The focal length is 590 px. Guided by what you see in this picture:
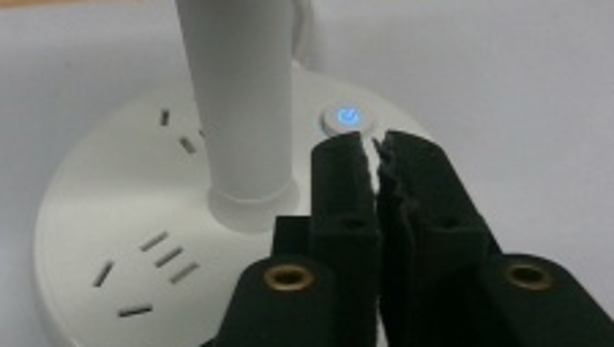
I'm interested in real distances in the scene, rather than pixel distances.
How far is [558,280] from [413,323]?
19mm

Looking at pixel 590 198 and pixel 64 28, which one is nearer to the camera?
pixel 590 198

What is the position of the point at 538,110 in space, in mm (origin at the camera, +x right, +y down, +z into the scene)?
(91, -25, 231)

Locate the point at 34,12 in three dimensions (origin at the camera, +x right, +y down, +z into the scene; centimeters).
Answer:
(-12.5, -7.4, 27.3)

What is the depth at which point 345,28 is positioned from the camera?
0.267 meters

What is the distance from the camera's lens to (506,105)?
0.233 m

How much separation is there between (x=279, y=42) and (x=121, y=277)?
0.070 m

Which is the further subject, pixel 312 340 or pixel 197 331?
pixel 197 331

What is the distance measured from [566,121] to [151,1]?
19.1cm

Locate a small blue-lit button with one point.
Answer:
(345, 118)

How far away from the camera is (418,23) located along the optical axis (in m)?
0.270

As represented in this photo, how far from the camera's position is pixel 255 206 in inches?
5.95

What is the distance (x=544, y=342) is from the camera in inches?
2.39

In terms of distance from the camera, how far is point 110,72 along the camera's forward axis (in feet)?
0.800

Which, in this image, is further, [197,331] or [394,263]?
[197,331]

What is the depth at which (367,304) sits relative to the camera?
0.077m

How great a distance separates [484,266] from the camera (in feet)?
0.246
